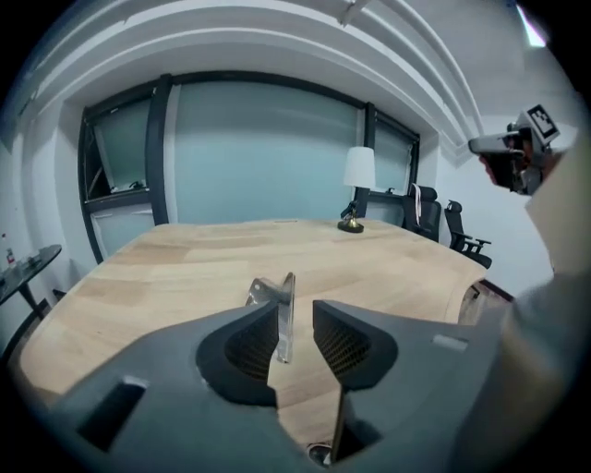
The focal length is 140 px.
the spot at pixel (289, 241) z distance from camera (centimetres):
48.3
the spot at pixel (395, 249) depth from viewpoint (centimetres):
45.6
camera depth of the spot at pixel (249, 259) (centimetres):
35.8
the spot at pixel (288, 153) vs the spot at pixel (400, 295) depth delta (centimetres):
72.3
